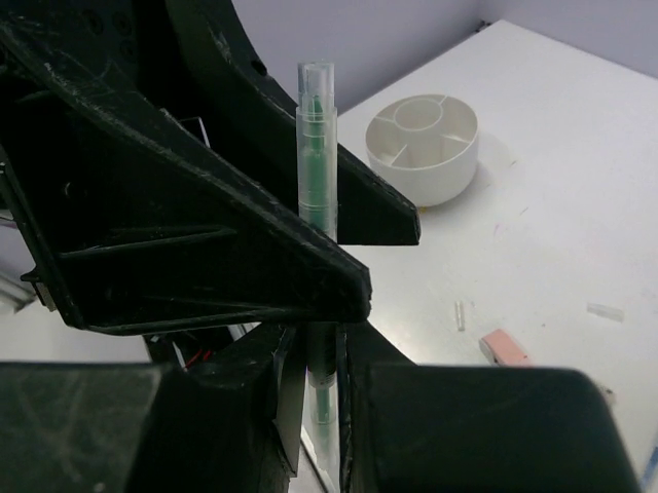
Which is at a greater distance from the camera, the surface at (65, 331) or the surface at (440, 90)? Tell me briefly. The more distant is the surface at (440, 90).
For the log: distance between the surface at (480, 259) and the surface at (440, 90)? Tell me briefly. Close to 35.7 centimetres.
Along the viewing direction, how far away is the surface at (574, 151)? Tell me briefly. 56.4 centimetres.
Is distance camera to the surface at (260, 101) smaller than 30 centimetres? yes
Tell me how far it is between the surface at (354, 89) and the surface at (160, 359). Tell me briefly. Looks like 58.5 centimetres.
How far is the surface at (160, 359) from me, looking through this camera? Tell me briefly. Maybe 53.9 centimetres.
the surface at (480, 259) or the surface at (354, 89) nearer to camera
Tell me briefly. The nearer one is the surface at (480, 259).
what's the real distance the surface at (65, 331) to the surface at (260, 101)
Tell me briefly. Looks like 64.5 centimetres.
